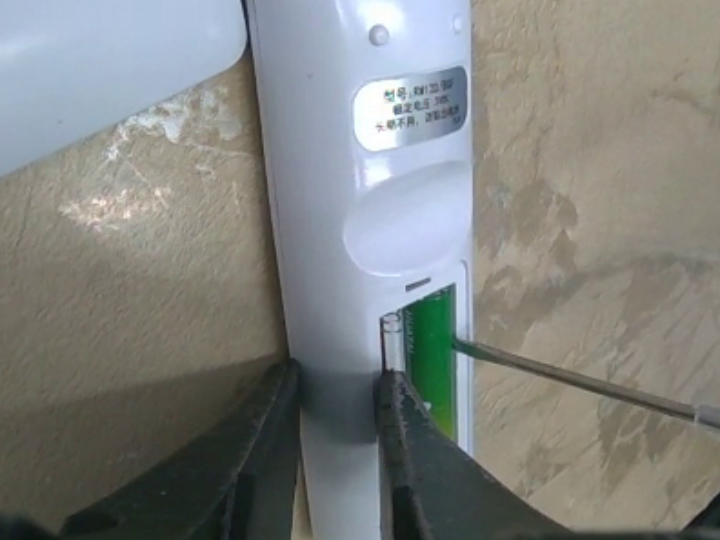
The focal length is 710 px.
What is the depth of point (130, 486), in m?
0.086
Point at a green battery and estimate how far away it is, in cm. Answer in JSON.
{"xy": [435, 353], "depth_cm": 15.3}
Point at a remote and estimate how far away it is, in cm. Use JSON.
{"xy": [357, 153], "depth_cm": 12.3}
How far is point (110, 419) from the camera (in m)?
0.126
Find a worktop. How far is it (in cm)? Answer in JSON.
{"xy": [657, 99], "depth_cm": 22.6}
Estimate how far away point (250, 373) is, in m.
0.145
